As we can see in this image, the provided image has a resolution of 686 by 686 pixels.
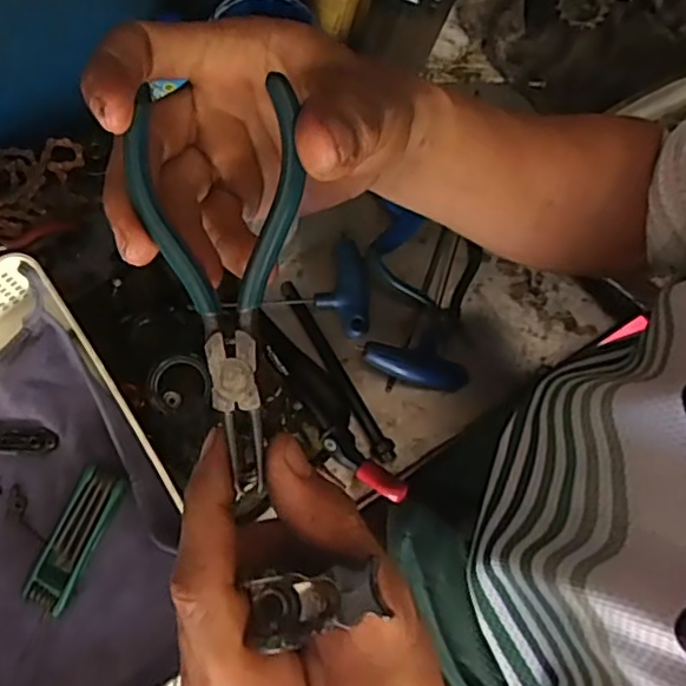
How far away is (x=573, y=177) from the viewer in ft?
1.23

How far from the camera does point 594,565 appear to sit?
339mm

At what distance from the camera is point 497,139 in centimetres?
34.1

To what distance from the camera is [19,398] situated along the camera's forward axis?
1.644 ft

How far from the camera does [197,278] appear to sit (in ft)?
0.69

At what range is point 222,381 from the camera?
0.21 m

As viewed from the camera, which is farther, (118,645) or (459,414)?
(459,414)

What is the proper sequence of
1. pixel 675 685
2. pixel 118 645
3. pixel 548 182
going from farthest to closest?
pixel 118 645, pixel 548 182, pixel 675 685

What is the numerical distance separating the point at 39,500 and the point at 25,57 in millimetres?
354

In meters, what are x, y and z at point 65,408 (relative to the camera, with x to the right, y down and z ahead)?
(-0.232, 0.052, 0.520)

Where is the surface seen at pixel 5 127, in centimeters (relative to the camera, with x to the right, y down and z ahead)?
(-29.7, -18.9, 51.6)

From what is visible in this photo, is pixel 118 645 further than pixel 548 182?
Yes

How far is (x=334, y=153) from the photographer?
185 mm

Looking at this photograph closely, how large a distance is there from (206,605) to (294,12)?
0.53 metres

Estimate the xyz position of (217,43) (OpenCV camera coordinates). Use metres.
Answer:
(-0.046, -0.108, 0.221)

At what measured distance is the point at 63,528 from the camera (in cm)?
49.2

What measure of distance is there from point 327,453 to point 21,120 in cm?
38.9

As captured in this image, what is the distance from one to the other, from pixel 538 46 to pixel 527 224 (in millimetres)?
397

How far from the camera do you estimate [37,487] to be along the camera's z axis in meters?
0.51

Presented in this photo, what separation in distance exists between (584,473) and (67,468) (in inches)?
14.49

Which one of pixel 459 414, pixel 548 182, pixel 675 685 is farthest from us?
pixel 459 414

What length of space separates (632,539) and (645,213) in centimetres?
18.1
